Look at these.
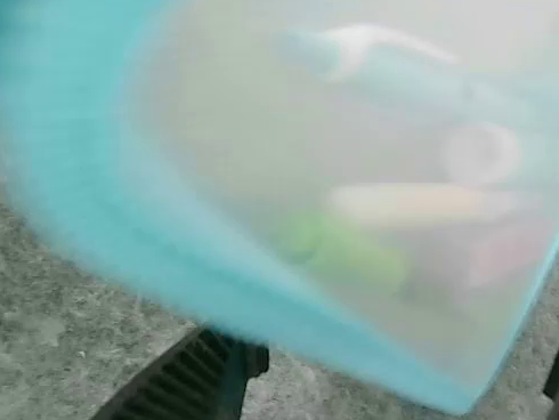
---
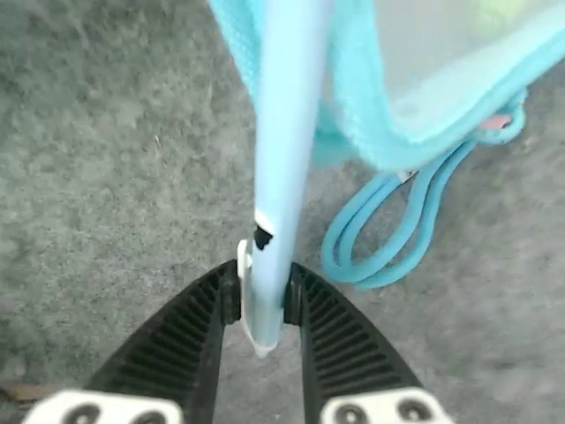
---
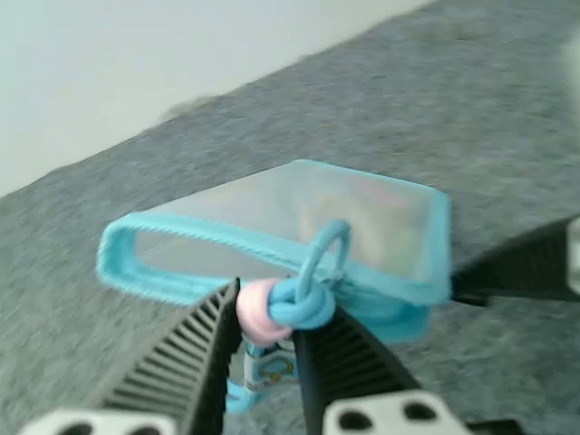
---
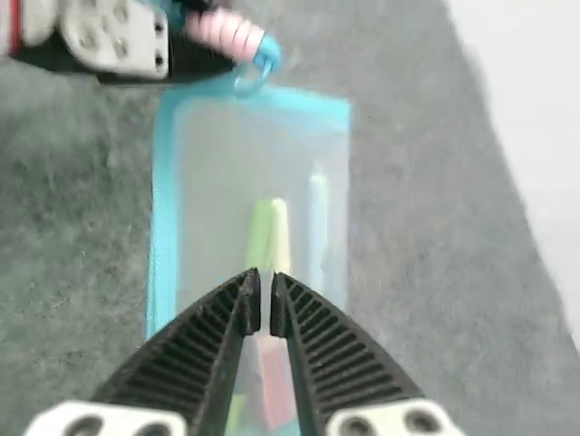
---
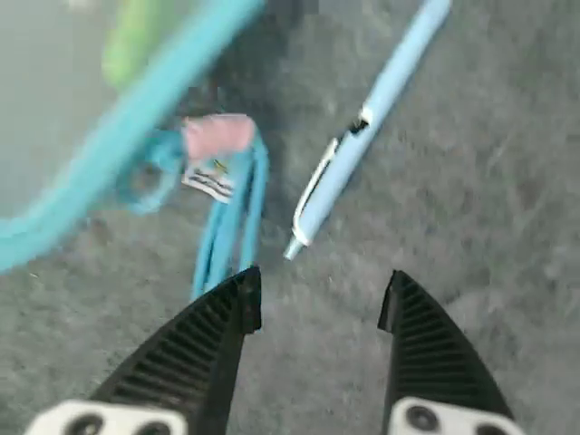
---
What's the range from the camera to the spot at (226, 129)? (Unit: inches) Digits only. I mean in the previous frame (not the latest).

10.8

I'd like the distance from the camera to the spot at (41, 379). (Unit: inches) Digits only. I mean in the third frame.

10.5

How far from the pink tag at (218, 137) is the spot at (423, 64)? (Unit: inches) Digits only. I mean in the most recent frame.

3.9

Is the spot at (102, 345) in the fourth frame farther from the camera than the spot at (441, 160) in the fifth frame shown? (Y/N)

Y

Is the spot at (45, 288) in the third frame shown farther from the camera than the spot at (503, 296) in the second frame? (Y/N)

Y

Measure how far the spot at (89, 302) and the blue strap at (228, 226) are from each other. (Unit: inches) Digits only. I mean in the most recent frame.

3.0

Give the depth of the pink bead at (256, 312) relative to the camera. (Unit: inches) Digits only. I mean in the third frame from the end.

4.3

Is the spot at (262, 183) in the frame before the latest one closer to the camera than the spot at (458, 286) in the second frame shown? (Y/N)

N

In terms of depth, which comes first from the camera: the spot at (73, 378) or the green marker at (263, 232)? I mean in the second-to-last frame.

spot at (73, 378)

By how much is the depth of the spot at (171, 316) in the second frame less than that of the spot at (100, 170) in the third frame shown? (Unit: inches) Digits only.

11.3

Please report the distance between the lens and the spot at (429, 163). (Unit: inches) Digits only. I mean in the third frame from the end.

11.6

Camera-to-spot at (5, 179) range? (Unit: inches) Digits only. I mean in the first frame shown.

7.6

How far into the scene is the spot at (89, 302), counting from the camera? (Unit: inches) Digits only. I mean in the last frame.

7.7

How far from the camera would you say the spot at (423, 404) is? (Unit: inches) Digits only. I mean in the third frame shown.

3.0

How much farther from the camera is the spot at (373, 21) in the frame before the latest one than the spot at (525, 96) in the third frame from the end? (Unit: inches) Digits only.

3.3

